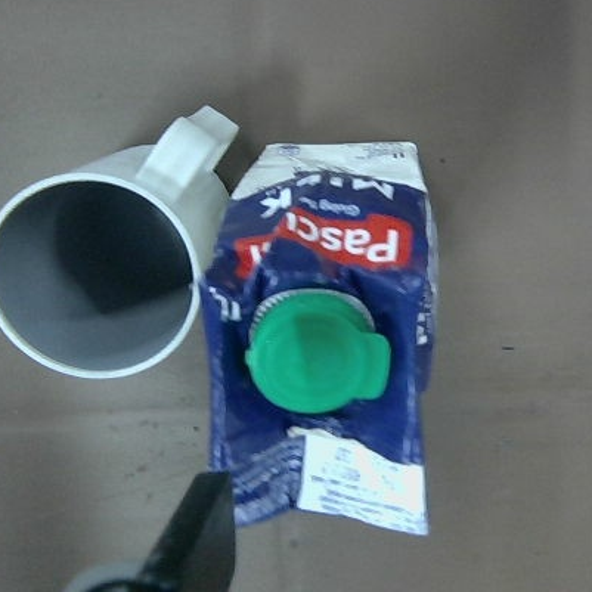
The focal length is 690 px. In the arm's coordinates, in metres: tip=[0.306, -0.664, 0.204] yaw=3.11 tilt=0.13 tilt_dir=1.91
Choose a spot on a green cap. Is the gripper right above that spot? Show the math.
Green cap: at (316, 356)
Spot straight below the gripper: (429, 441)
Error right in the picture ≈ -0.028 m
Error up in the picture ≈ 0.026 m
Picture right, in the arm's axes = (cos(yaw), sin(yaw)) = (cos(3.11), sin(3.11)) = (-1.000, 0.032)
Picture up, in the arm's axes = (-sin(yaw), cos(yaw)) = (-0.032, -1.000)
Move = error right × picture right + error up × picture up = -0.028 × (-1.000, 0.032) + 0.026 × (-0.032, -1.000) = (0.027, -0.027) m
Target = tip + move = (0.306, -0.664) + (0.027, -0.027) = (0.333, -0.691) m
Length of the move = √(0.027² + (-0.027)²) = 0.038 m
Lined up (within 0.02 m)? 0.038 ≥ 0.02, so no
